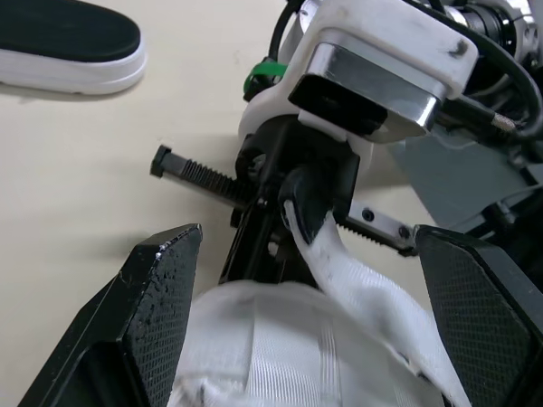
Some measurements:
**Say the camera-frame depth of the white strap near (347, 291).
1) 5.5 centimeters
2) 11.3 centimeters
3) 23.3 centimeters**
2) 11.3 centimeters

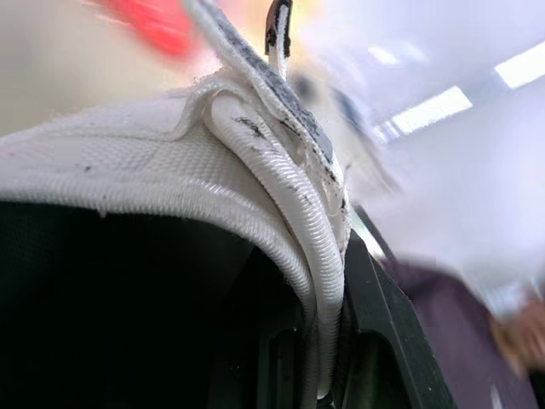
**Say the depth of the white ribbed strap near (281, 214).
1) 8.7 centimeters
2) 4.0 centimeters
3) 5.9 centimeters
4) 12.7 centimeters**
3) 5.9 centimeters

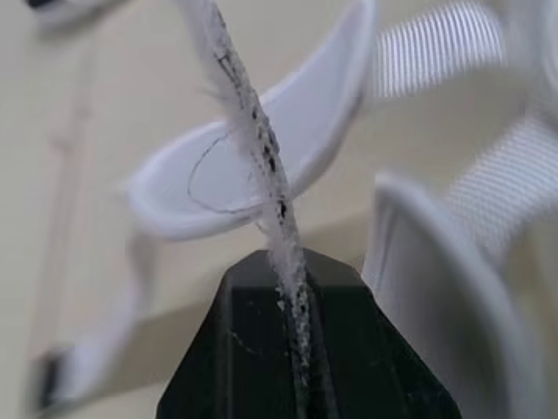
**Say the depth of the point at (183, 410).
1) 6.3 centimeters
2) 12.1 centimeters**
1) 6.3 centimeters

